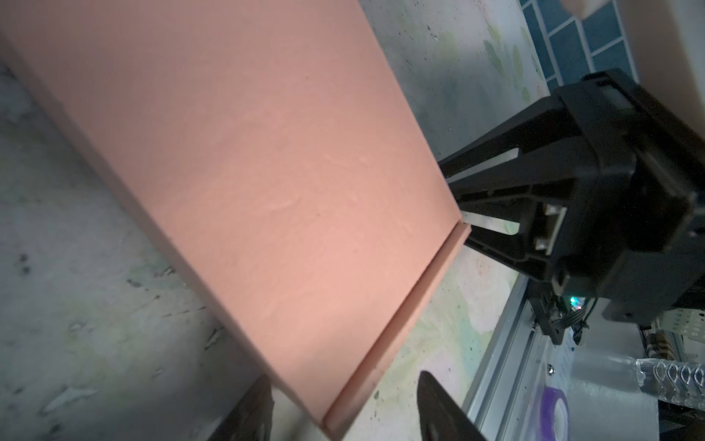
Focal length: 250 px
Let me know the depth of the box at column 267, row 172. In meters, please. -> 0.071 m
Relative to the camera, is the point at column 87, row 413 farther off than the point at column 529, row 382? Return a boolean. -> False
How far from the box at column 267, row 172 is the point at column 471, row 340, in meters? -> 0.189 m
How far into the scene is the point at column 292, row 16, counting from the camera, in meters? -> 0.082 m
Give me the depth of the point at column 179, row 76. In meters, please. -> 0.061 m
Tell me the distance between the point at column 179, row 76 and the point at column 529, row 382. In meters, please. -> 0.314 m
